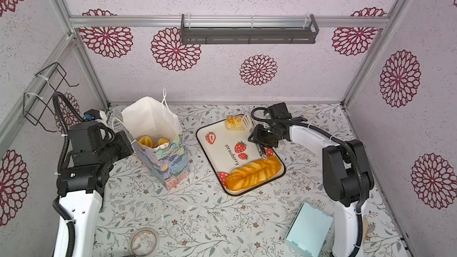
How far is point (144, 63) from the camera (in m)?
1.11
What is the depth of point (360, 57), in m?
1.09
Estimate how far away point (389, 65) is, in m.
0.98
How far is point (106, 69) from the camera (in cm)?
113.0
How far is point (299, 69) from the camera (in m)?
1.15
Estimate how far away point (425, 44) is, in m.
0.82
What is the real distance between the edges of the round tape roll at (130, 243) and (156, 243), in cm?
8.8
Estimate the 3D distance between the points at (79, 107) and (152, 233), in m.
0.60
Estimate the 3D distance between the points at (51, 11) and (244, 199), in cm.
94.8
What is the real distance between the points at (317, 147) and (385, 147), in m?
0.56
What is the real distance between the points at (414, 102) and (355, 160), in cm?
48.6
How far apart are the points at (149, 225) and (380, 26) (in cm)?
111.8
